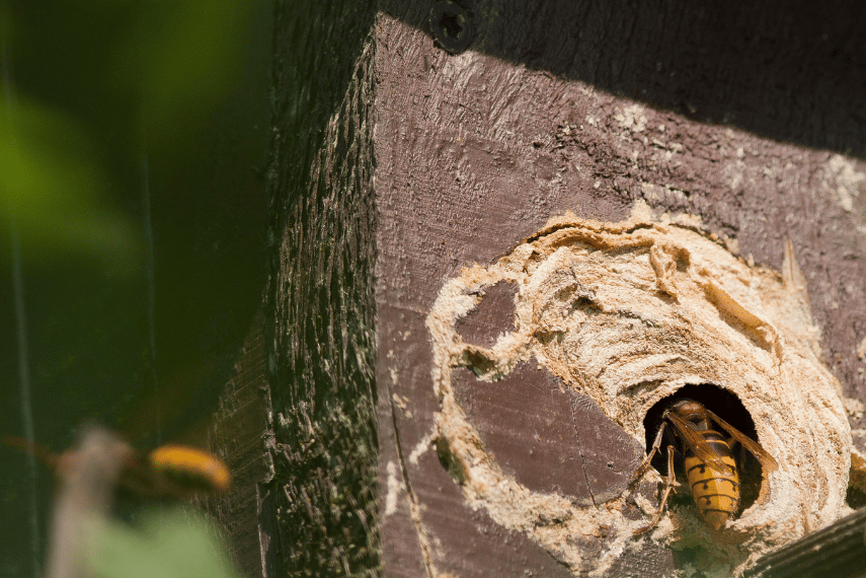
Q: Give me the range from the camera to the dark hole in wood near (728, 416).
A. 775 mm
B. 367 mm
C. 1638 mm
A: B. 367 mm
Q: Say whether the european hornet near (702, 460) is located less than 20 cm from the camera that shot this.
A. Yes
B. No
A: B. No
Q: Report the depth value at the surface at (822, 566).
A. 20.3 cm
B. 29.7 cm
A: B. 29.7 cm
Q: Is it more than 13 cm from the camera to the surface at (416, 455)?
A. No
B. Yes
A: B. Yes
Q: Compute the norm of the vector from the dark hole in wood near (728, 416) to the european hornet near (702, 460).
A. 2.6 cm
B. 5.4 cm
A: B. 5.4 cm
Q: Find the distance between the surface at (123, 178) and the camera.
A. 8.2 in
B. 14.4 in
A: B. 14.4 in
